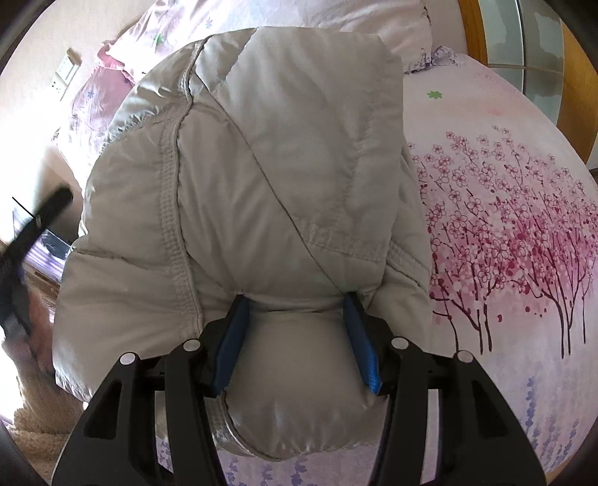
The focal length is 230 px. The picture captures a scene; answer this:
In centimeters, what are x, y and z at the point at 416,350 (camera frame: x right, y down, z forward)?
(4.2, 3.8, 6.7)

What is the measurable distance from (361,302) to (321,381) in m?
0.04

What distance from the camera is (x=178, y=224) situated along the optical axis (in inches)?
3.98

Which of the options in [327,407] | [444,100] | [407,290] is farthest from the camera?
[444,100]

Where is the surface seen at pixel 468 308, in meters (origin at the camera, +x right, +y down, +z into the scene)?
(0.104, 0.040, 0.108)

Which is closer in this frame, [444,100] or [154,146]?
[154,146]

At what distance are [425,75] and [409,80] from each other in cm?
3.2

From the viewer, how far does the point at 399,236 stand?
10.3 centimetres

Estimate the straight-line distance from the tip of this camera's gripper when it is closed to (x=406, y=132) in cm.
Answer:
19.7

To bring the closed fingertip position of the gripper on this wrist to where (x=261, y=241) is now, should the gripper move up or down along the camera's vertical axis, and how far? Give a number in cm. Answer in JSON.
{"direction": "up", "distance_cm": 3.7}

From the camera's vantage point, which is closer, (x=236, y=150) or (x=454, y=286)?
(x=236, y=150)

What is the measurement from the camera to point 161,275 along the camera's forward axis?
10.4 cm

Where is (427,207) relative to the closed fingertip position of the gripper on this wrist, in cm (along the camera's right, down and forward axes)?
(9.6, -6.3, 2.2)

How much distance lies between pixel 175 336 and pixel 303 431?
78 millimetres

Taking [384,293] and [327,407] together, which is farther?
[384,293]

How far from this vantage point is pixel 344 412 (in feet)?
0.26

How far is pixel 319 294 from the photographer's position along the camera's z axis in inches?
4.27

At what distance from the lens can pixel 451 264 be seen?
0.12m

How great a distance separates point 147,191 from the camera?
0.10m

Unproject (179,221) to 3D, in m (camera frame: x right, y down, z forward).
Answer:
(-0.057, -0.011, 0.101)

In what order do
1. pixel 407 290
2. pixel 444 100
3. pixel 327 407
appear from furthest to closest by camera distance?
pixel 444 100, pixel 407 290, pixel 327 407

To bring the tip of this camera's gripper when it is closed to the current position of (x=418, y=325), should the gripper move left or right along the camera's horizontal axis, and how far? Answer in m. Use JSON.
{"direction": "right", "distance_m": 0.058}

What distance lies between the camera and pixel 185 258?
4.10 inches

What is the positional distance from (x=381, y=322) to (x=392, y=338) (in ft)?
0.04

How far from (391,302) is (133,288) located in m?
0.13

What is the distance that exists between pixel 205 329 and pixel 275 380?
39 mm

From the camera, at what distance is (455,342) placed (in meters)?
0.10
